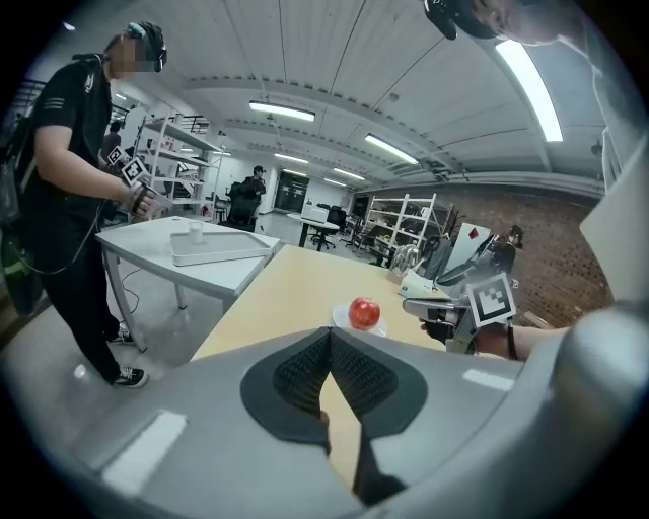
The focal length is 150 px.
1. Say the depth of the spot at pixel (312, 193).
A. 1.58 m
B. 5.38 m
C. 2.92 m
B.
2. Say whether the spot at pixel (363, 212) sits closer to the lens than the spot at pixel (249, 192) does.
A. Yes
B. No
B.
3. Between the spot at pixel (375, 156) and the spot at pixel (256, 205), which is nearer the lens?
A. the spot at pixel (375, 156)
B. the spot at pixel (256, 205)
B.
4. Depth of the spot at pixel (293, 203) from the viewer?
A. 5.36 m
B. 8.00 m
C. 3.60 m
D. 2.41 m
A.
5. What's the camera depth reading for the spot at pixel (389, 129)?
A. 1.05 m
B. 4.01 m
C. 2.05 m
C.
6. How far is the spot at pixel (363, 212) away from the spot at pixel (375, 156)?
A. 3.60 m
B. 0.87 m
C. 1.77 m
D. 0.43 m
C.
